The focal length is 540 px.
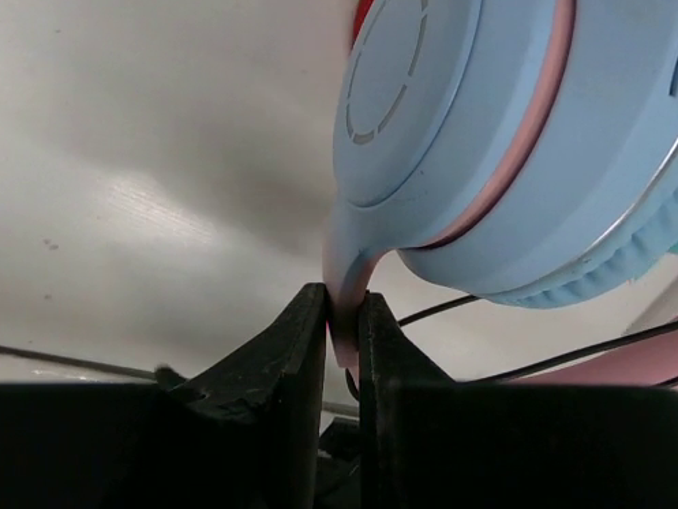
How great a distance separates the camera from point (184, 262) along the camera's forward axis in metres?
0.373

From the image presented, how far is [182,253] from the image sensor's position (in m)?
0.368

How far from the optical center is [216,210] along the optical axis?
35.9cm

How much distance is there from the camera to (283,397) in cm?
7.9

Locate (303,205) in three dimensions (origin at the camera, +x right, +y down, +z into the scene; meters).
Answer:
(-0.025, -0.035, 0.385)

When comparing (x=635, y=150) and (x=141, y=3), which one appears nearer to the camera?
(x=635, y=150)

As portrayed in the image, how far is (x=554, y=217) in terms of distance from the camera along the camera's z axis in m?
0.079

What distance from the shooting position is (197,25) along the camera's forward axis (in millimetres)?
288

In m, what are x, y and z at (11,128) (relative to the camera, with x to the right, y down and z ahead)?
(-0.170, -0.065, 0.283)

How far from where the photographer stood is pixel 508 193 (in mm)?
83

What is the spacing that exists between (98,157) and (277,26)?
0.126 meters

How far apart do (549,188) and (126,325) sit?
0.360 m

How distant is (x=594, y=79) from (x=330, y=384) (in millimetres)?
471

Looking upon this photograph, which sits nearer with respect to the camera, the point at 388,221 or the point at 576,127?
the point at 576,127

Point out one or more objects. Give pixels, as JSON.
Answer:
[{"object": "thin dark cable", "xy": [583, 352]}]

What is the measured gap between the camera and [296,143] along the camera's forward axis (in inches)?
13.95

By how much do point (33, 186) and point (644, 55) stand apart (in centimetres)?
31.5

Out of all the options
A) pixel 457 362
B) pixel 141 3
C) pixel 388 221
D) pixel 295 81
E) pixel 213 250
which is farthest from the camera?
pixel 457 362
